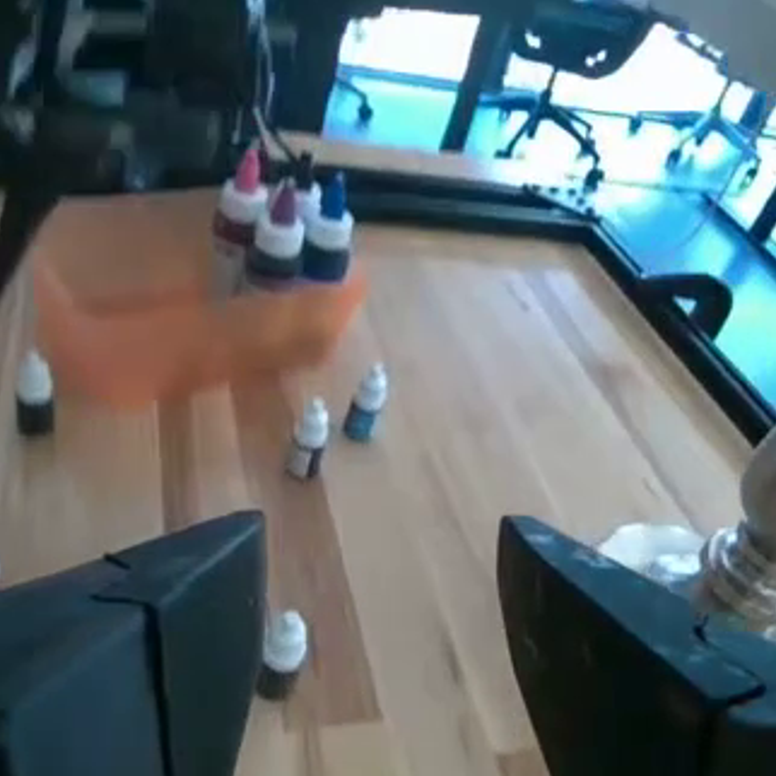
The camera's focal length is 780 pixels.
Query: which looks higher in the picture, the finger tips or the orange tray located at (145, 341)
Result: The orange tray located at (145, 341).
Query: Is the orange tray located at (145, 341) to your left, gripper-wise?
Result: Yes.
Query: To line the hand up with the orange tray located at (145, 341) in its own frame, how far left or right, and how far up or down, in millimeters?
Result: Left: 107 mm, down: 60 mm.
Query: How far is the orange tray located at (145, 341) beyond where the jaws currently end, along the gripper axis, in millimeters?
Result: Around 320 mm.
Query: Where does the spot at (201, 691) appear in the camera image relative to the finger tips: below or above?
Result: Below.
